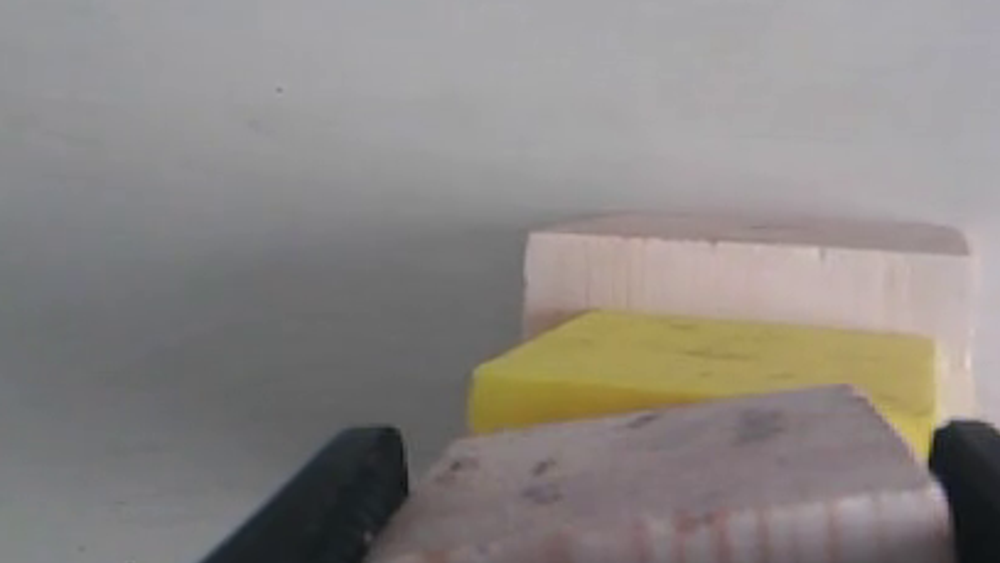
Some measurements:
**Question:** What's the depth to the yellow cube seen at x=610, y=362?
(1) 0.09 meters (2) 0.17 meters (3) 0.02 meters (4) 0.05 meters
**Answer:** (2) 0.17 meters

